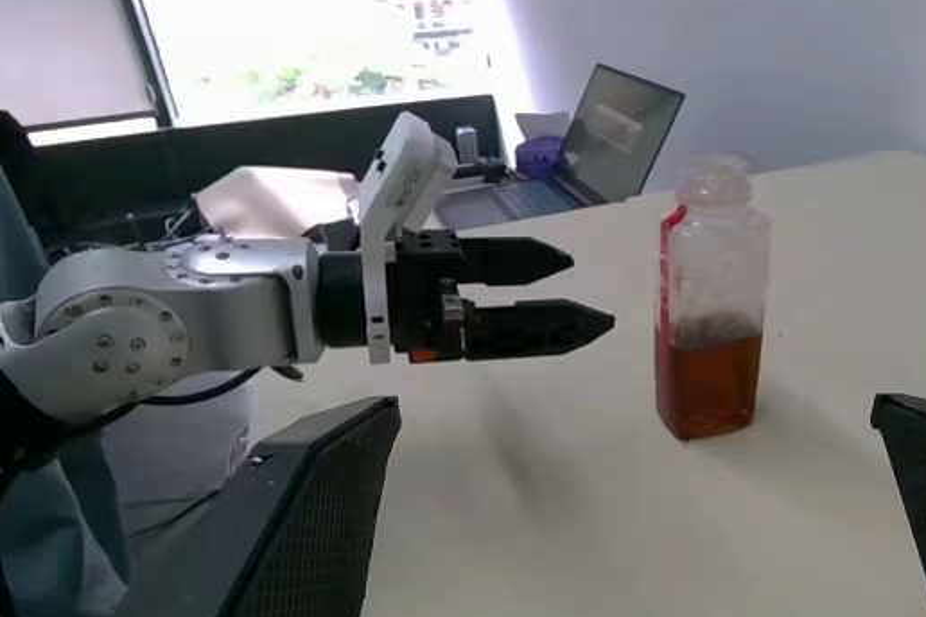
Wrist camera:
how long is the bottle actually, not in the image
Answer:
6.3 inches end to end.
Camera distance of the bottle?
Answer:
13.8 inches, roughly.
